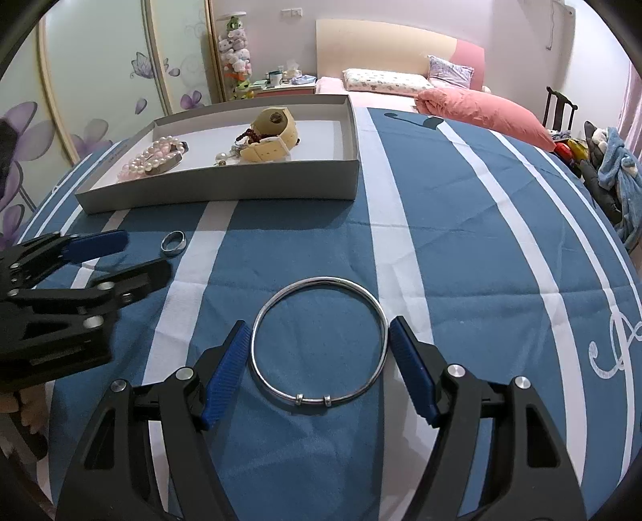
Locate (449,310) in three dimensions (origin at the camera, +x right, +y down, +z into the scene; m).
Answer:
(0.074, 0.029, 0.127)

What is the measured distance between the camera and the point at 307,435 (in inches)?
3.59

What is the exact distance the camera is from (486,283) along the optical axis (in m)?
0.137

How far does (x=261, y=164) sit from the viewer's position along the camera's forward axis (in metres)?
0.162

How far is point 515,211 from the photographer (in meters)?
0.185

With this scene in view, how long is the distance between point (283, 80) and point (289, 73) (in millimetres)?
86

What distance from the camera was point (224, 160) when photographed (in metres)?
0.227

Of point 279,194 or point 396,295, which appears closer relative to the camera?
point 396,295

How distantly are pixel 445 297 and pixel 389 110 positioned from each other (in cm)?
34.0

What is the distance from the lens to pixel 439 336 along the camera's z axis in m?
0.118

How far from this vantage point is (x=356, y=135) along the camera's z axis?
0.190 meters

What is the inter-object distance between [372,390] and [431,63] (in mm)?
2280

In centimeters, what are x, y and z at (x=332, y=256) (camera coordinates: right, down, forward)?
(0.7, -0.2, 15.4)

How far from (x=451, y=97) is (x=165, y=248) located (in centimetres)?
121.8

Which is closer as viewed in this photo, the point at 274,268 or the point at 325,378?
the point at 325,378

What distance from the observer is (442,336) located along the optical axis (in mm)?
118

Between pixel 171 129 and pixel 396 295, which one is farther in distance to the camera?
pixel 171 129
